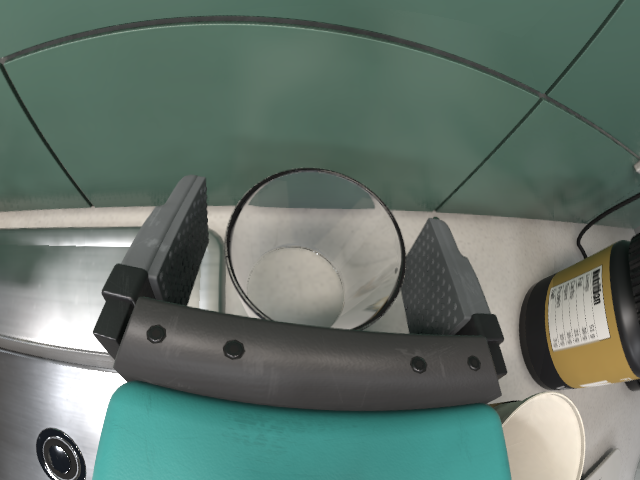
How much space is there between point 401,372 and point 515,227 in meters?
0.302

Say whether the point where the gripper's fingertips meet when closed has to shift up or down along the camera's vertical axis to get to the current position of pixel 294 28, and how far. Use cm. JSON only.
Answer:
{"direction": "up", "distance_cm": 8.1}

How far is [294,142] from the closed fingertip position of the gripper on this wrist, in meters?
0.063

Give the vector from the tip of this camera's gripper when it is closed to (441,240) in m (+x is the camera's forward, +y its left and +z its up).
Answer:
(-0.016, -0.052, -0.005)

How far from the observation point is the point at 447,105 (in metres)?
0.143

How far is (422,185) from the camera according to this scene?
21.8 cm

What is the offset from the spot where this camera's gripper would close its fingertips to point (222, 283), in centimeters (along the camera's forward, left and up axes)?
(6.6, 6.4, -3.5)

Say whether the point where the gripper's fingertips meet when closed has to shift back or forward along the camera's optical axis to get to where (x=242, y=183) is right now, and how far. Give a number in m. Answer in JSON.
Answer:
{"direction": "forward", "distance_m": 0.066}

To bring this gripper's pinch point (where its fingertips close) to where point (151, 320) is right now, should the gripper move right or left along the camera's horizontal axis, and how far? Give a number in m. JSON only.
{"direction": "left", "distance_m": 0.035}

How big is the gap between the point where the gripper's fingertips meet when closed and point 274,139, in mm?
65

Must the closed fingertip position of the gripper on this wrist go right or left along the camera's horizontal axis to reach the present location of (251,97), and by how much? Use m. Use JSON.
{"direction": "left", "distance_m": 0.031}

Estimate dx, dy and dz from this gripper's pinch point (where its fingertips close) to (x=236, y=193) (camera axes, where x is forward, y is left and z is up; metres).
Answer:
(0.076, 0.057, 0.029)

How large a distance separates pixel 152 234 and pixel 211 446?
0.065 meters

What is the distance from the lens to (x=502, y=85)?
12.7cm

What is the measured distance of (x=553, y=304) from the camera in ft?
0.644

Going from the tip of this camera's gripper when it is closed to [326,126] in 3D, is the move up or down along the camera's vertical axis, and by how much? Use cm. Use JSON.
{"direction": "up", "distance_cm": 5.8}

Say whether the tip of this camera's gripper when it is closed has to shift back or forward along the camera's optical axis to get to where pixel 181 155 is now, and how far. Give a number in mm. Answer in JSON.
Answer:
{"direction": "forward", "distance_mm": 31}

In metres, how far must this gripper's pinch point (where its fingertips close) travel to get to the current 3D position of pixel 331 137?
0.064

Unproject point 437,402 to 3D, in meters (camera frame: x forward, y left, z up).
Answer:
(0.059, -0.027, -0.038)

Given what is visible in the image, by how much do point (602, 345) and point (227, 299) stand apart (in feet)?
0.915
